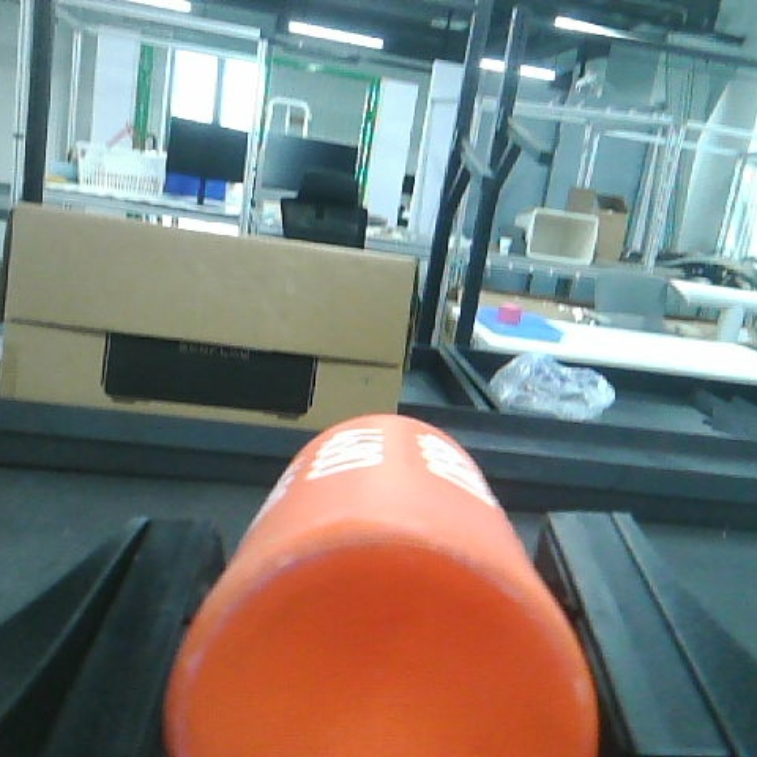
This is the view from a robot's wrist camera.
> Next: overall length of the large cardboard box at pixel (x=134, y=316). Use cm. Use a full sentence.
Taking its longest dimension, the large cardboard box at pixel (x=134, y=316) measures about 45 cm.
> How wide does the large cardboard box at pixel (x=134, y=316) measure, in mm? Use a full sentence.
The span of the large cardboard box at pixel (x=134, y=316) from edge to edge is 209 mm.
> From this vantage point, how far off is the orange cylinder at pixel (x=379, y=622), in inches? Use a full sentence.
From the lens, the orange cylinder at pixel (x=379, y=622) is about 3 in away.
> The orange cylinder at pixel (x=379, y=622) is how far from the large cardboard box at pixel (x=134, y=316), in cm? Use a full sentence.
The direct distance between the large cardboard box at pixel (x=134, y=316) and the orange cylinder at pixel (x=379, y=622) works out to 83 cm.
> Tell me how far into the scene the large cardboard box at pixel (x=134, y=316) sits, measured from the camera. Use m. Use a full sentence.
The z-distance from the camera to the large cardboard box at pixel (x=134, y=316) is 0.87 m.
